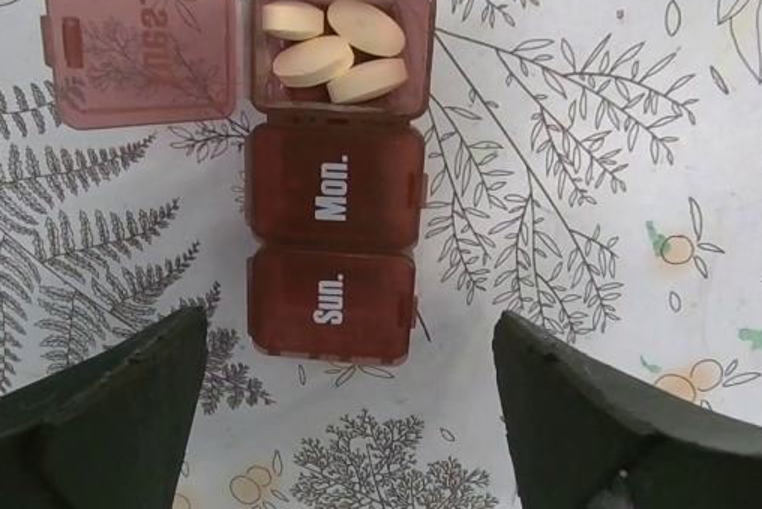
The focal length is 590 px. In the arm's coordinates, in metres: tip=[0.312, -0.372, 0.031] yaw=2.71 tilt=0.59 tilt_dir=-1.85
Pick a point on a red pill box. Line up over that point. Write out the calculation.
Red pill box: pixel (320, 305)
Going straight down, the gripper lands at: (347, 326)
Gap right in the image ~ -0.005 m
Gap up in the image ~ 0.009 m
Image right, in the arm's axes = (cos(yaw), sin(yaw)) = (cos(2.71), sin(2.71)) = (-0.908, 0.418)
Image up, in the arm's axes = (-sin(yaw), cos(yaw)) = (-0.418, -0.908)
Move = gap right * image right + gap up * image up = -0.005 * (-0.908, 0.418) + 0.009 * (-0.418, -0.908) = (0.001, -0.010) m
Goal = tip + move = (0.312, -0.372) + (0.001, -0.010) = (0.313, -0.382) m
Length of the move = sqrt(0.001**2 + (-0.010)**2) = 0.010 m
Lined up before the move (within 0.02 m)? 0.010 < 0.02, so yes
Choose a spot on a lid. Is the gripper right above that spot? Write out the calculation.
Lid: pixel (104, 41)
Going straight down, the gripper lands at: (347, 326)
Gap right in the image ~ -0.039 m
Gap up in the image ~ 0.066 m
Image right, in the arm's axes = (cos(yaw), sin(yaw)) = (cos(2.71), sin(2.71)) = (-0.908, 0.418)
Image up, in the arm's axes = (-sin(yaw), cos(yaw)) = (-0.418, -0.908)
Move = gap right * image right + gap up * image up = -0.039 * (-0.908, 0.418) + 0.066 * (-0.418, -0.908) = (0.008, -0.076) m
Goal = tip + move = (0.312, -0.372) + (0.008, -0.076) = (0.320, -0.448) m
Length of the move = sqrt(0.008**2 + (-0.076)**2) = 0.076 m
Lined up (within 0.02 m)? 0.076 >= 0.02, so no
